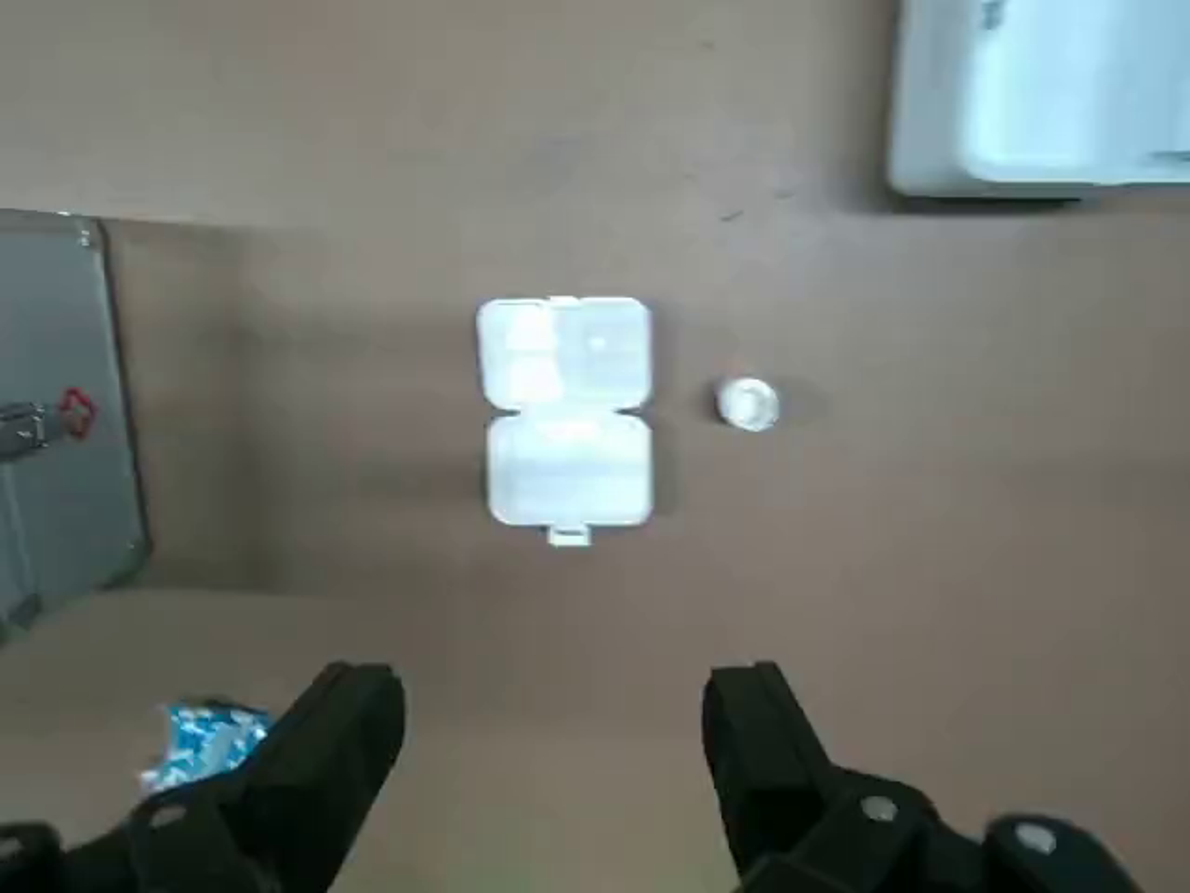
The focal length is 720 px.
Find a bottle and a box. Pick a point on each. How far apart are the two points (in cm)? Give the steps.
Bottle: pixel (746, 402), depth ~ 46.8 cm
Box: pixel (566, 415), depth ~ 49.0 cm
Offset across the image ~ 11.8 cm
Depth offset = 49.0 - 46.8 = 2.2 cm
Total distance = sqrt(offset across the image**2 + depth offset**2) = sqrt(11.8**2 + 2.2**2) = 12.0 cm
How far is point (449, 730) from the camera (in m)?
0.57
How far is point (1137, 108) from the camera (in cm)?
41.6
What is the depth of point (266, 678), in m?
0.57
